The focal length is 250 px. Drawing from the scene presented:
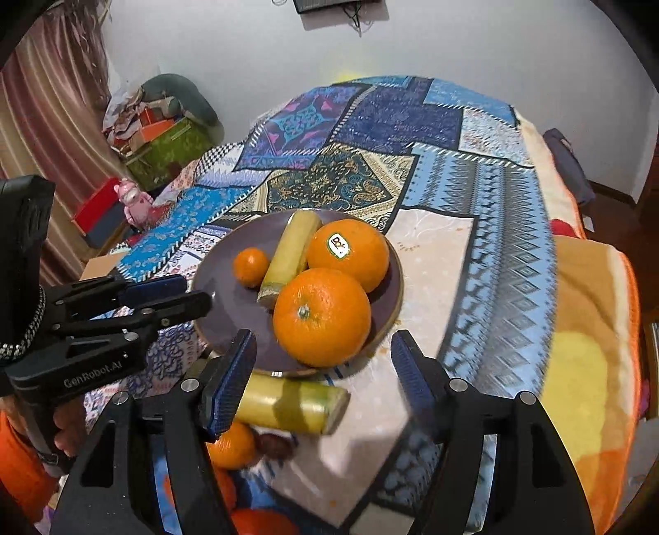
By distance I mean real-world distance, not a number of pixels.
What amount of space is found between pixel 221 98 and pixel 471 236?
1.611 m

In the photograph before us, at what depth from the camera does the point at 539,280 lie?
14.6 centimetres

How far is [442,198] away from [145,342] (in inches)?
11.87

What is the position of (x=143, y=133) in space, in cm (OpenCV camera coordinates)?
(-97.7, -76.7, 97.8)

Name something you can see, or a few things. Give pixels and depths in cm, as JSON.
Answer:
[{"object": "dark purple plate", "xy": [218, 288], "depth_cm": 23.1}, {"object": "large orange", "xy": [322, 316], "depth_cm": 14.6}, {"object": "dark fruit", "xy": [274, 445], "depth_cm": 13.8}, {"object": "small mandarin", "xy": [250, 266], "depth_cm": 21.7}]

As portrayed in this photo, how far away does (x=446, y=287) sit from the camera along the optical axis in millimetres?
191

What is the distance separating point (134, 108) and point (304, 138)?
1.634 m

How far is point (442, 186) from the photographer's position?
274 millimetres

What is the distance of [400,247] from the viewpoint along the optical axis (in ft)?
0.789

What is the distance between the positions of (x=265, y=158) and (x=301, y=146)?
0.073 meters

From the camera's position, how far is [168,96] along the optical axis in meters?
1.040

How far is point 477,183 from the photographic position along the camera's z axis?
260 mm

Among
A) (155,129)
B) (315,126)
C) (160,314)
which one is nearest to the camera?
(160,314)

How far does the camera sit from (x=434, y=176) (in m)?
0.289

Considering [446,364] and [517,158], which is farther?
[517,158]

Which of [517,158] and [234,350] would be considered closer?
[234,350]

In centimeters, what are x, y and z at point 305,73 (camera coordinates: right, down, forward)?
(-8.5, -103.1, 101.8)

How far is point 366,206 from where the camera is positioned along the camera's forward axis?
0.291 metres
